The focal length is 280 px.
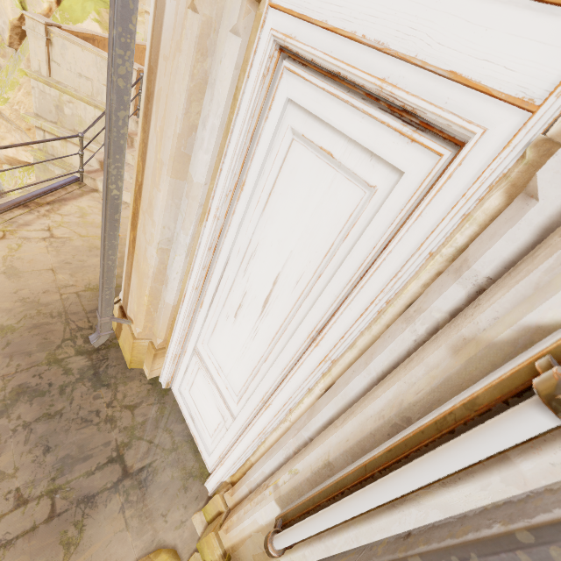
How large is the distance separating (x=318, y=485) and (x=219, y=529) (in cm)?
162

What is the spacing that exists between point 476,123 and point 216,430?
3.22m

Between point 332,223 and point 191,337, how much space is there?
6.82ft

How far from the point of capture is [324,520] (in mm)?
1032

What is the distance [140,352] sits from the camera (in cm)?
343

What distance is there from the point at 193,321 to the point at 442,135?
255 centimetres

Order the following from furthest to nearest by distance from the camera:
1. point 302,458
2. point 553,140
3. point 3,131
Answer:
point 3,131, point 302,458, point 553,140

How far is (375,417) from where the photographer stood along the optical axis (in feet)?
3.57

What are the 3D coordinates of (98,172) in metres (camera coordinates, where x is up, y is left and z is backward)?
(2.39, 4.02, -6.20)

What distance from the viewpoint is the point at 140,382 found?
3.52m

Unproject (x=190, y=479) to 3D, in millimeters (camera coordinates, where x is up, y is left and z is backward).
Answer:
(-2125, 962, -3002)

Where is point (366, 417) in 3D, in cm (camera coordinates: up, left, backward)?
(-55, -35, -113)

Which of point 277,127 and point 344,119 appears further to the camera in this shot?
point 277,127

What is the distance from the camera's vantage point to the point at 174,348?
121 inches

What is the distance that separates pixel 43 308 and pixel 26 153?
51.6ft

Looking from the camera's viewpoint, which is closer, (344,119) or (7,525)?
(344,119)

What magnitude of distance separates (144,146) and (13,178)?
19414 millimetres

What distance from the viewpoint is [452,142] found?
1066 mm

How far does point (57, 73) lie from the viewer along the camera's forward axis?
268 inches

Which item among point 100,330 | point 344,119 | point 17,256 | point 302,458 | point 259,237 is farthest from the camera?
point 17,256

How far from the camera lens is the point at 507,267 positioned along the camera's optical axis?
84cm

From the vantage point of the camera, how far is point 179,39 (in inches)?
66.9
